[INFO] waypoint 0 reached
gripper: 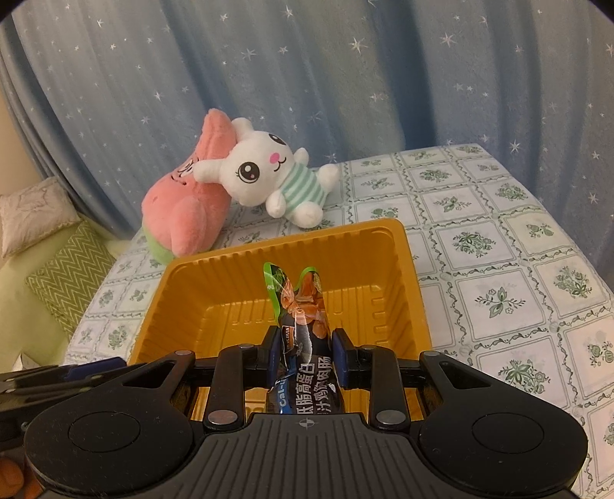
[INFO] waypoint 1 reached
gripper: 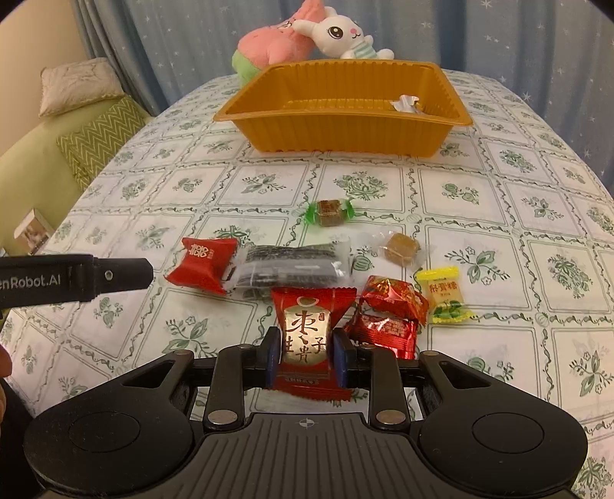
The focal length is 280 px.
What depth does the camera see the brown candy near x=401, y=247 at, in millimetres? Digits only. 203
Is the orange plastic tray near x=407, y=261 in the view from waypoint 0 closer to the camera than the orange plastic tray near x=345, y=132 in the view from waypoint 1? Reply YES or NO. YES
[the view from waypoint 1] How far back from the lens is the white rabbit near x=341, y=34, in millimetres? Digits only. 400
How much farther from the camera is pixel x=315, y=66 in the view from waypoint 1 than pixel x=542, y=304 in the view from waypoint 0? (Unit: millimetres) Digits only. 154
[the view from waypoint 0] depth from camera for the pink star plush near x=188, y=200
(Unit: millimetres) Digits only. 363
